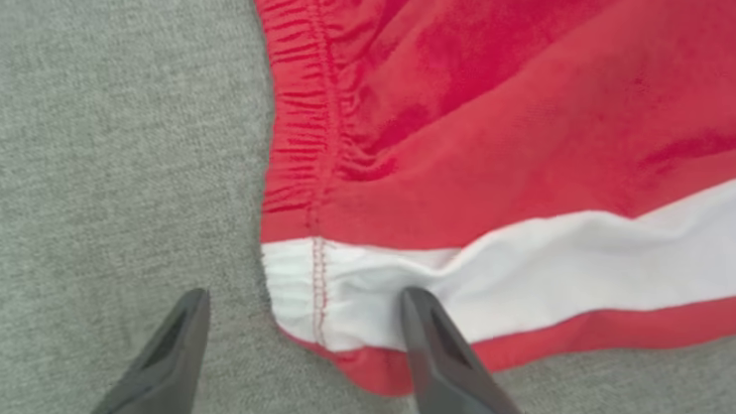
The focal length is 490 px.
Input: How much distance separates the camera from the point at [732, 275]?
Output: Around 12.8 cm
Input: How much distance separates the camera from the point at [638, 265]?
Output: Around 12.3 cm
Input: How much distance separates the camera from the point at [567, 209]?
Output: Around 12.2 cm
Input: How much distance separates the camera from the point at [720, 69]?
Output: Around 14.6 cm
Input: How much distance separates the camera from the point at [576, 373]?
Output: Around 11.7 cm
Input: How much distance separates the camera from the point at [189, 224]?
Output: Around 10.8 cm
